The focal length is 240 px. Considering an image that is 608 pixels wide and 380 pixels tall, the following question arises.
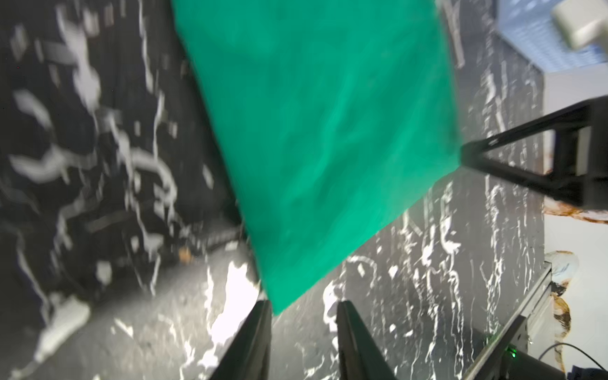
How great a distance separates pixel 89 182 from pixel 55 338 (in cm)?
6.1

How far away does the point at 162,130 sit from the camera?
11.3 cm

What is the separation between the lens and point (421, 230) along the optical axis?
23.7 cm

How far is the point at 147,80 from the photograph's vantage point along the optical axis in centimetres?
10.9

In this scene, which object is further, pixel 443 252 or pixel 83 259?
pixel 443 252

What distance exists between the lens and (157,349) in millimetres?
120

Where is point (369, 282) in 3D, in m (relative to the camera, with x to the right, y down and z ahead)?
(0.055, 0.072, 0.199)

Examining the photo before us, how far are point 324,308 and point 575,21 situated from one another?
0.243m

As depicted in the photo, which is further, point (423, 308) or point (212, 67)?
point (423, 308)

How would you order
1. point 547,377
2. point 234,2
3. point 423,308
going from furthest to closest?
point 547,377, point 423,308, point 234,2

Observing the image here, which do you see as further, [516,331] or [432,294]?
[516,331]

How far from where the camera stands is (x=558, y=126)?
6.39 inches

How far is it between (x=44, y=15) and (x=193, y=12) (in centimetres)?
5.5

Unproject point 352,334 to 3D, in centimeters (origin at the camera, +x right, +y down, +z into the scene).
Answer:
(1.5, 4.2, 7.6)

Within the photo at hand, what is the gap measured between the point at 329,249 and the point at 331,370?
0.089 metres

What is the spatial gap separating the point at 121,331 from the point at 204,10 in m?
0.149

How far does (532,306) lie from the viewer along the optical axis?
0.463 meters

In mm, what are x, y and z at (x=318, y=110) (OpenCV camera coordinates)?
(9, -45, 140)

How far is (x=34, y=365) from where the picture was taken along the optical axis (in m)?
0.097

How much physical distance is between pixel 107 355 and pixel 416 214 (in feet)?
0.778

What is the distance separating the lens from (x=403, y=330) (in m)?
0.230

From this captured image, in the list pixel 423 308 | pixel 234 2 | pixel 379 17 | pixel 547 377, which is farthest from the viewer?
pixel 547 377

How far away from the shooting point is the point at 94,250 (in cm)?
10.4
